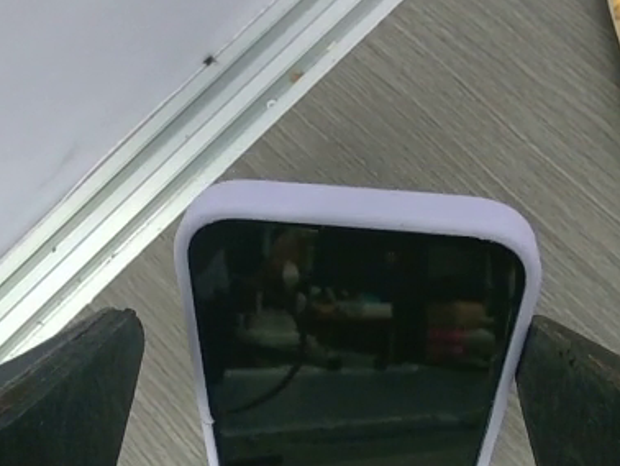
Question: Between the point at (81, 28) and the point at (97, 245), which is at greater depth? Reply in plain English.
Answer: The point at (97, 245) is further.

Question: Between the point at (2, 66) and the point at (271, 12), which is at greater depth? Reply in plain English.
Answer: The point at (271, 12) is further.

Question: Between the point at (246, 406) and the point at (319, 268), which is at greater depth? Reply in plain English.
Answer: The point at (246, 406) is further.

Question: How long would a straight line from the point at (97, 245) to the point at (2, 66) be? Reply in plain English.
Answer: approx 9.8 cm

